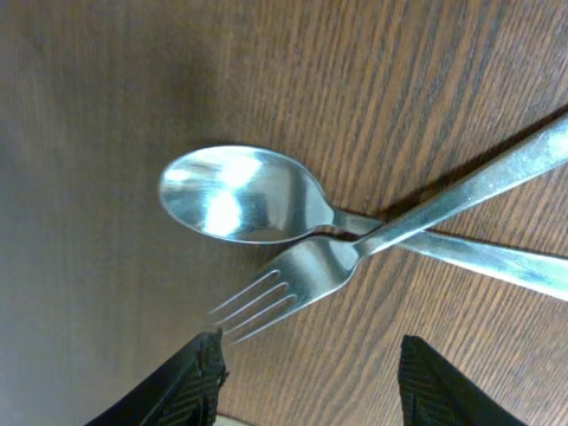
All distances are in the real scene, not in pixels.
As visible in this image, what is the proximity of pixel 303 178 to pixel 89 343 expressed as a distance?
0.184 m

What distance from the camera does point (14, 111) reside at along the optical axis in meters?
0.210

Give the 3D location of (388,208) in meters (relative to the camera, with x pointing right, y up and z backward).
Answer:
(0.041, 0.002, -0.149)

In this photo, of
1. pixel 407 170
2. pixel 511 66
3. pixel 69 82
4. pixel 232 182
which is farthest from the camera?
pixel 69 82

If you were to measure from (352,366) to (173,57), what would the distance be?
15.8 centimetres

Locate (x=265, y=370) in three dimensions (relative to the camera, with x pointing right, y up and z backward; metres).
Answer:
(-0.009, -0.081, -0.197)

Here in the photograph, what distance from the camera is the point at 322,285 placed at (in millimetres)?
167

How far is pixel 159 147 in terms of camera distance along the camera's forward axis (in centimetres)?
18.1

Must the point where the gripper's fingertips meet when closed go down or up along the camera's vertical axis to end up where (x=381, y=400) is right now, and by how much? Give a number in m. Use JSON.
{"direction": "down", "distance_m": 0.053}

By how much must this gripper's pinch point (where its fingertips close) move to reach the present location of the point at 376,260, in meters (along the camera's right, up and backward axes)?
(0.033, 0.015, -0.062)

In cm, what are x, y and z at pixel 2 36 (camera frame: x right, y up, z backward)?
(-13.9, 8.8, -19.7)

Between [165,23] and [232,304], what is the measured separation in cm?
13.0

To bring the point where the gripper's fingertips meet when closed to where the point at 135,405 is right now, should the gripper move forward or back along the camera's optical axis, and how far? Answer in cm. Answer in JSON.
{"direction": "back", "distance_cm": 3.3}

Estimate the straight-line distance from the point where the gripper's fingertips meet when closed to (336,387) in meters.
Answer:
0.104

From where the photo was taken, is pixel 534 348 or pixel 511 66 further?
pixel 534 348

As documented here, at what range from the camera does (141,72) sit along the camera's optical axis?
6.81 inches

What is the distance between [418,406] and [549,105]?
0.103 metres

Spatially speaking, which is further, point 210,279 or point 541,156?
point 210,279

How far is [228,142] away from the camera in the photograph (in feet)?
0.546

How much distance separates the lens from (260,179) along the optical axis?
160 millimetres

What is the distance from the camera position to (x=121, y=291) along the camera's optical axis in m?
0.220

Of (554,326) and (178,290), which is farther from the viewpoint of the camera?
(178,290)

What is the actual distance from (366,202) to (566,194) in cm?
6.9

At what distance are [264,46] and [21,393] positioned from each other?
30.7cm

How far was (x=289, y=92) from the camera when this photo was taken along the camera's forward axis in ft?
0.492

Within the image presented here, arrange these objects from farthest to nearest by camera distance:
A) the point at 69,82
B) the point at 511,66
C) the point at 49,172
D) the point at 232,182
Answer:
the point at 49,172
the point at 69,82
the point at 232,182
the point at 511,66

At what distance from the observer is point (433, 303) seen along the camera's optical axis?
6.01 inches
